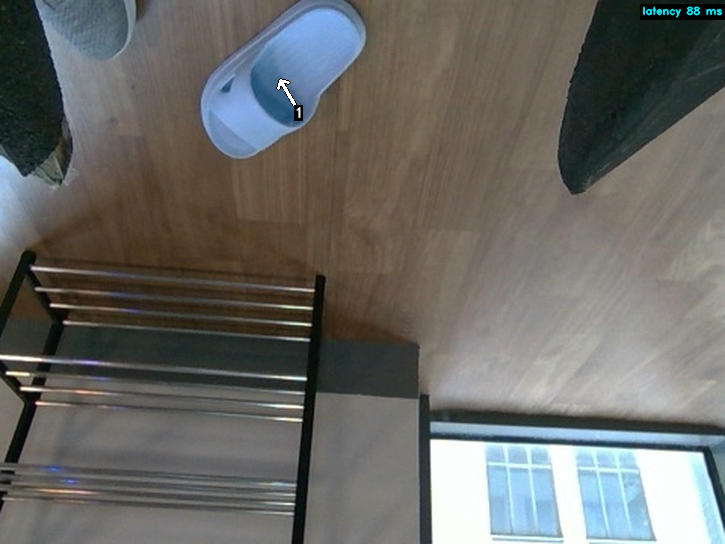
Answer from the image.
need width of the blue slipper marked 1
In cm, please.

9.7

